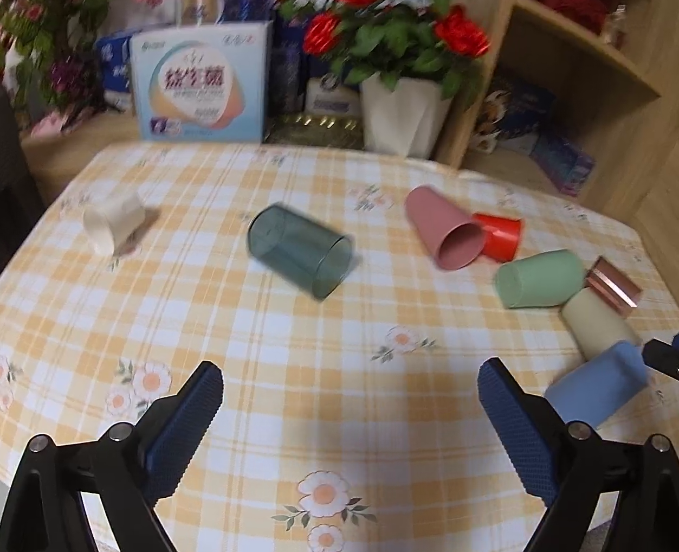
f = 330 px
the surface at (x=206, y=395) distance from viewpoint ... 0.098 m
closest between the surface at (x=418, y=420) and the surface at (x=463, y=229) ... The surface at (x=418, y=420)
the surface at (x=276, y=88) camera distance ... 0.657 m
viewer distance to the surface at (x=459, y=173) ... 0.560 m
